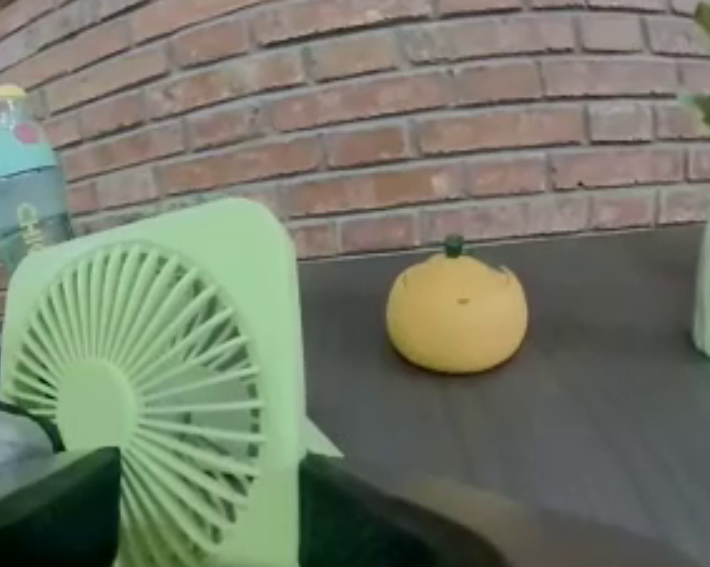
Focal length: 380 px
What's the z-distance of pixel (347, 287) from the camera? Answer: It's about 44.9 cm away.
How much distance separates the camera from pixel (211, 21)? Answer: 43.2 cm or so.
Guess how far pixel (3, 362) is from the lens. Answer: Approximately 9.2 cm.
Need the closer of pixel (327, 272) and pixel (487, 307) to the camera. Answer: Pixel (487, 307) is closest.
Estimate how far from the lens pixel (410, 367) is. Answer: 29.2 cm.
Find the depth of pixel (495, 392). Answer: Approximately 25.9 cm.
